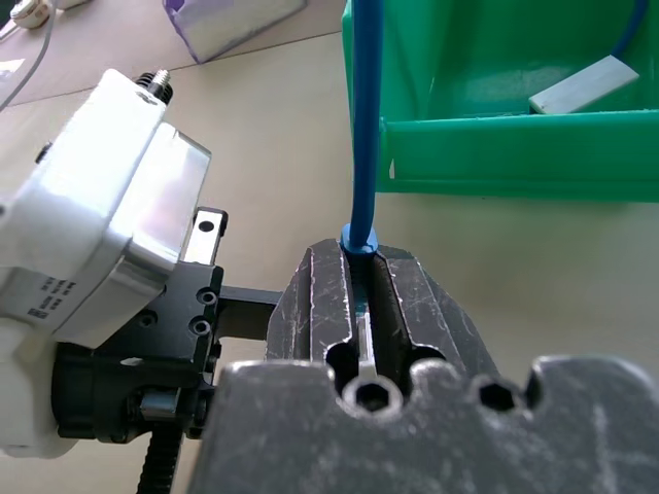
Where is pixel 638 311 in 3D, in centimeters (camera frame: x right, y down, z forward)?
(10.2, 2.2, 13.1)

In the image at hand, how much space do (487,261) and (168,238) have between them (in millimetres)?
123

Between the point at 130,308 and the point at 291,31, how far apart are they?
270 millimetres

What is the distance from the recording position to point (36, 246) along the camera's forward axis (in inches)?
2.58

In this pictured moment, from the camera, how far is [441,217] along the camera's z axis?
17.4 cm

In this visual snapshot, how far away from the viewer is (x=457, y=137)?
144 mm

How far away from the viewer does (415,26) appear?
0.193m

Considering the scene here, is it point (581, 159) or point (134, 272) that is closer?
point (134, 272)

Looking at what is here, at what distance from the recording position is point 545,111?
173 mm

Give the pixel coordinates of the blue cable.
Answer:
(366,124)

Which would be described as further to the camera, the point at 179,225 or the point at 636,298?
the point at 636,298

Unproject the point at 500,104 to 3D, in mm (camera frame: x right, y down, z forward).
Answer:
(86, -68, 198)

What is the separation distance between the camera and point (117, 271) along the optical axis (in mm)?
73

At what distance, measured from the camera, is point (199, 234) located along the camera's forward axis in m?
0.141

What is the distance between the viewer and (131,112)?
78 mm

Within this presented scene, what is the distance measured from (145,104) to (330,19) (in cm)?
24.4

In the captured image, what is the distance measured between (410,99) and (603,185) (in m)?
0.091

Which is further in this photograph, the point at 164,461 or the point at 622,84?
the point at 622,84
